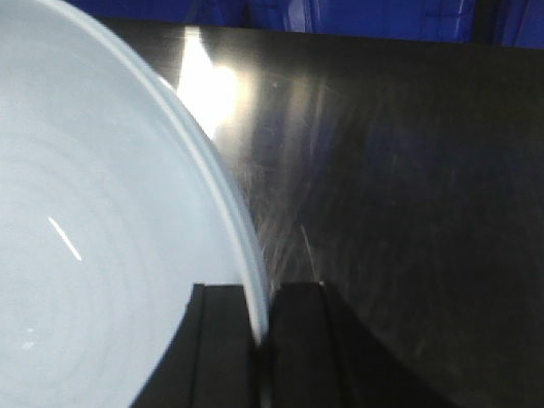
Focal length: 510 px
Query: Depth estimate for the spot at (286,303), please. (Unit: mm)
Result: about 104 mm
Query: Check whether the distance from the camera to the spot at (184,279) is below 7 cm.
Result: no
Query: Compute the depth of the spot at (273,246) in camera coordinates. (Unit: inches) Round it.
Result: about 13 in
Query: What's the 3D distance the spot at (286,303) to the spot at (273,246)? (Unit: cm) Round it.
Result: about 22 cm
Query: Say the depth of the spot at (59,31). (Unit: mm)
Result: about 126 mm
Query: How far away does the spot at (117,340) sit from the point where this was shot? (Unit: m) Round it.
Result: about 0.16 m
